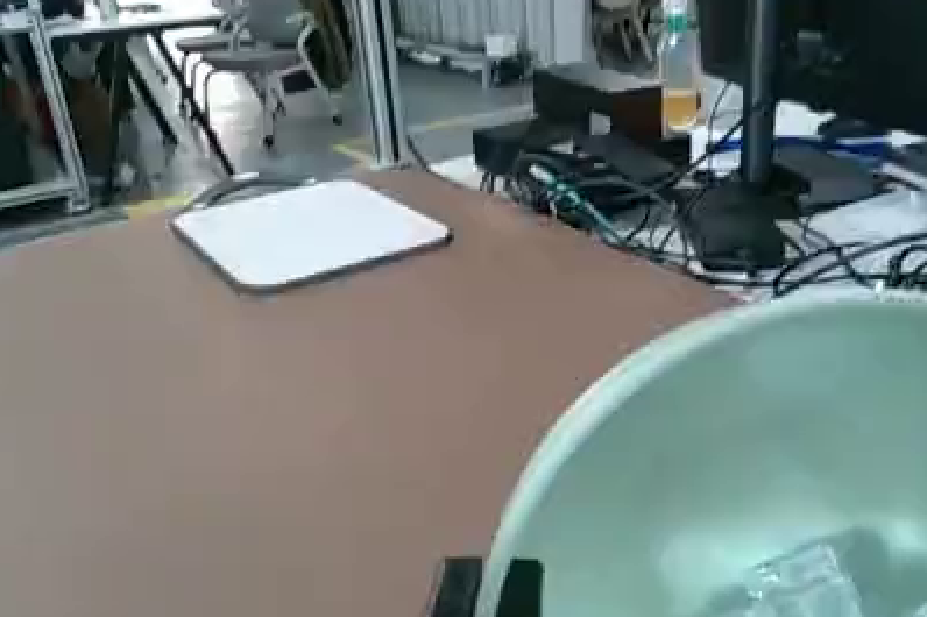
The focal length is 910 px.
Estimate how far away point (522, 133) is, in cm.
123.9
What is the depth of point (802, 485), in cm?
17.8
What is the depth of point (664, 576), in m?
0.177
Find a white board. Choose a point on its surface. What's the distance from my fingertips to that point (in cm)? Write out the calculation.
Where the fingertips would meet: at (494, 608), depth ≈ 15.6 cm
White board: at (301, 233), depth ≈ 102.6 cm
Ahead = object depth − fingertip depth = 102.6 − 15.6 = 87.0 cm
Right of the fingertips ≈ -26.4 cm
Down from the fingertips ≈ -14.3 cm
Distance = √(ahead² + right² + down²) = √(87.0² + (-26.4)² + (-14.3)²) = 92.0 cm
